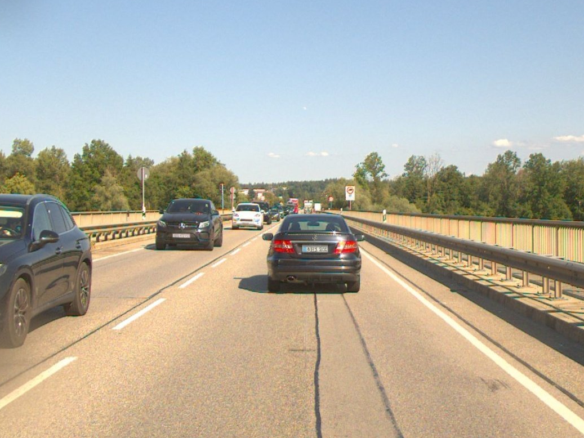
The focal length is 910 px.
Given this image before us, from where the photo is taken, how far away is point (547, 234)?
1849cm

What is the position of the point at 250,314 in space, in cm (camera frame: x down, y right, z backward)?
(132, -60, -1317)

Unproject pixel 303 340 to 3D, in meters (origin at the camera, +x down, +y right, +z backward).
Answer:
(1.35, 0.14, -10.60)

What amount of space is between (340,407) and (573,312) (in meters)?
5.88

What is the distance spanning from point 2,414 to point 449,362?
4414 millimetres

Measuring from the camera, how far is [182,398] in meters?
7.48

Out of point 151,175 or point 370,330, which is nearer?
point 370,330

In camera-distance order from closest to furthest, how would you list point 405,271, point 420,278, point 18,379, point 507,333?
1. point 18,379
2. point 507,333
3. point 420,278
4. point 405,271

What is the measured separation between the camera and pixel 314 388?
7.81 m

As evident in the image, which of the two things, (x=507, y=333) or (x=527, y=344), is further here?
(x=507, y=333)

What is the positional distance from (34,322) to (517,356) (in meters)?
5.34

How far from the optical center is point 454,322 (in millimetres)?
12377

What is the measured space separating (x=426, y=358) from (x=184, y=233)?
22.2m

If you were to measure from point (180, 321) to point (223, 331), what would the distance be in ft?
3.85

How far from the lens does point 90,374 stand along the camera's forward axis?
838 centimetres

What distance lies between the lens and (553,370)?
28.6 feet

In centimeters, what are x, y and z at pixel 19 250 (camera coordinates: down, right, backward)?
(33, -300, -1011)

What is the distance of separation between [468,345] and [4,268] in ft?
16.9

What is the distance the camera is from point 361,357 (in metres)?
9.40

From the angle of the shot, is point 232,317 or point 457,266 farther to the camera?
point 457,266

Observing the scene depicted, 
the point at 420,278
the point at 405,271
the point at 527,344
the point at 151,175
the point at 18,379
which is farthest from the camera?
the point at 151,175

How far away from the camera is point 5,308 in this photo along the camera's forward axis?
969 cm

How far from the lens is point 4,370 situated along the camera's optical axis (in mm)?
8538
